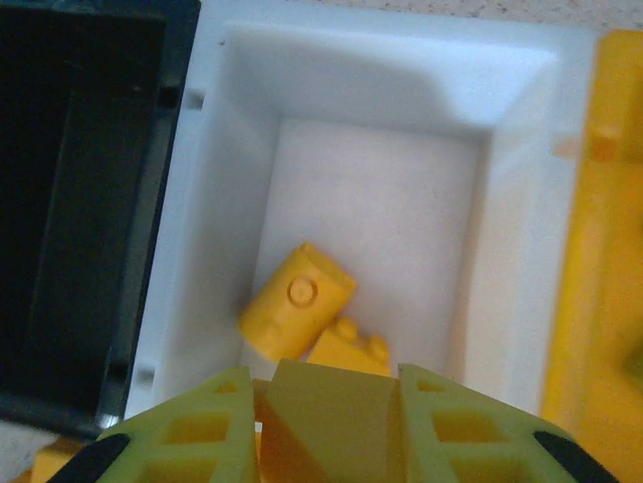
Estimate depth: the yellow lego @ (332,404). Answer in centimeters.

7.5 cm

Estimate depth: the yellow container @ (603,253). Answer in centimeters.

10.6 cm

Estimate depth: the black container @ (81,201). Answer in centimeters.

21.2 cm

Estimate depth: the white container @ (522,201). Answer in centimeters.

12.0 cm

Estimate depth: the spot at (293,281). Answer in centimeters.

16.4 cm

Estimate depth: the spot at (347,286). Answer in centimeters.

17.2 cm

